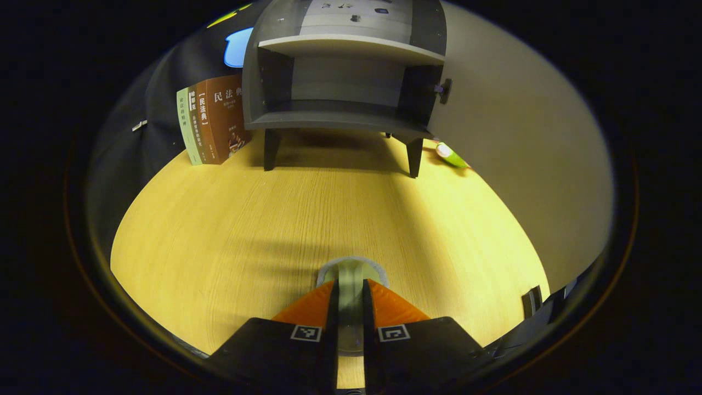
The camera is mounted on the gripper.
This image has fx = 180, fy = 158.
what is distance of the surface at (222, 129) to the camera
Measure in cm. Just the number. 32.0
Need depth of the surface at (428, 177) from the camera. Measure in cm. Just the number. 40.0
How far away from the viewer does the surface at (349, 281) sit (cm)? Just the number. 12.6
please estimate depth for the surface at (433, 282)
Measure in cm. Just the number. 19.9
Tell me the distance between the surface at (395, 142) and the surface at (433, 282). Measure in cm. Just the number. 48.5
What's the range from the camera to the surface at (395, 142) (cm)? Just the number. 53.8
What is the distance between the camera and the surface at (471, 248) (cm)? Just the number. 24.7
